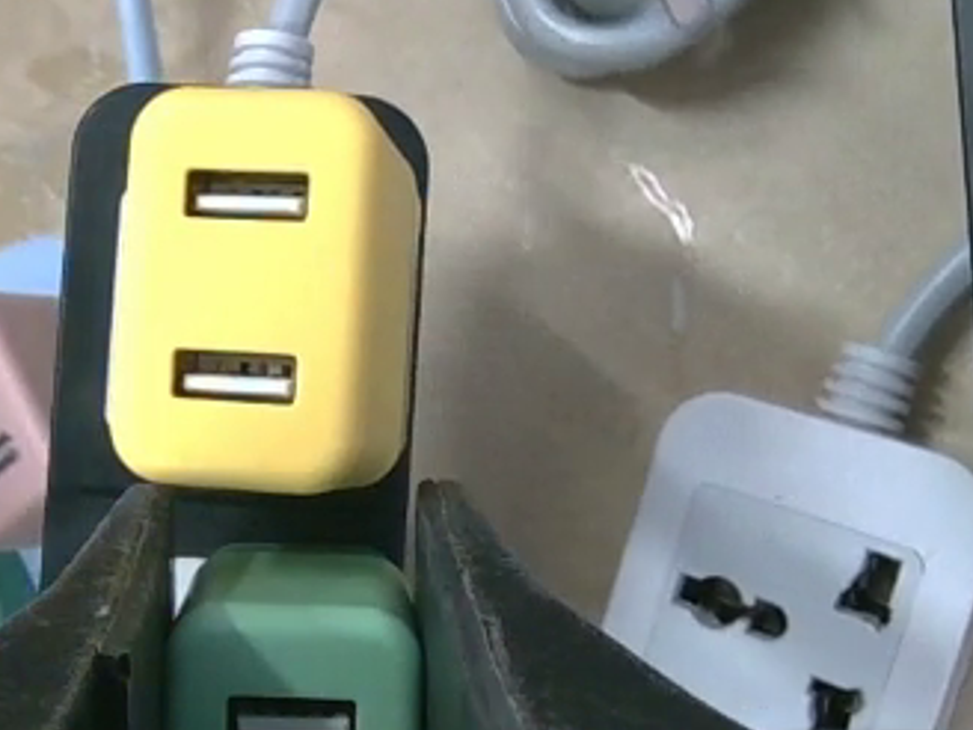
need width of the yellow plug at (265, 262)
(Unit: cm) 2.9
From this vantage point, how far off is the yellow plug at (265, 262)? (Unit: cm) 12.4
